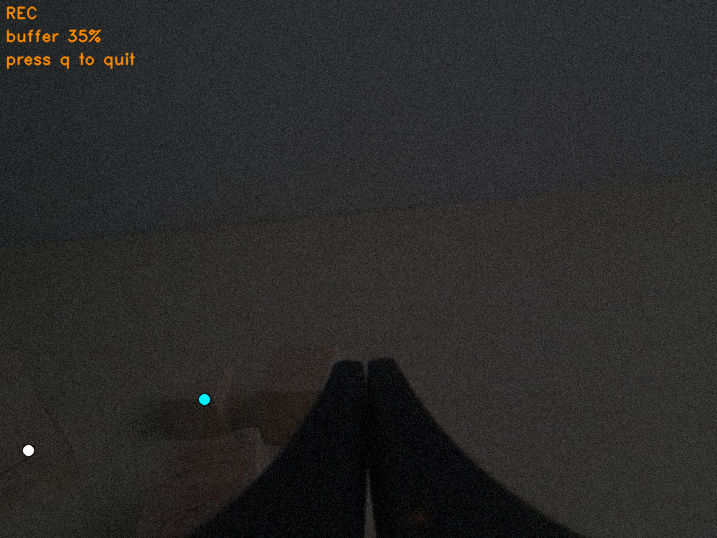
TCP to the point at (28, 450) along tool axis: 20 centimetres
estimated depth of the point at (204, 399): 39 centimetres
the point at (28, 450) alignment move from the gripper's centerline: left by 21 centimetres; down by 18 centimetres
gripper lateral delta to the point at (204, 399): left by 11 centimetres
